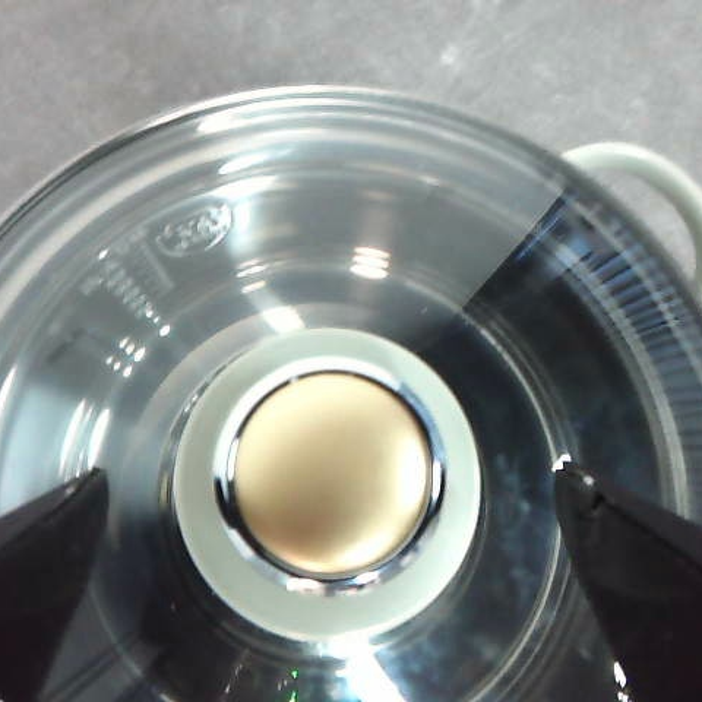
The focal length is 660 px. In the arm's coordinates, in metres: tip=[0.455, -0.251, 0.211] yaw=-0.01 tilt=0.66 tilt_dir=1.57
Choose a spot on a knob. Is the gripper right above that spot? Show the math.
Knob: pixel (329, 471)
Going straight down, the gripper lands at: (332, 489)
Error right in the image ≈ -0.001 m
Error up in the image ≈ 0.003 m
Image right, in the arm's axes = (cos(yaw), sin(yaw)) = (cos(-0.01), sin(-0.01)) = (1.000, -0.010)
Image up, in the arm's axes = (-sin(yaw), cos(yaw)) = (0.010, 1.000)
Move = error right * image right + error up * image up = -0.001 * (1.000, -0.010) + 0.003 * (0.010, 1.000) = (-0.001, 0.003) m
Goal = tip + move = (0.455, -0.251) + (-0.001, 0.003) = (0.454, -0.248) m
Length of the move = sqrt((-0.001)^2 + 0.003^2) = 0.003 m
Lined up (within 0.02 m)? 0.003 < 0.02, so yes
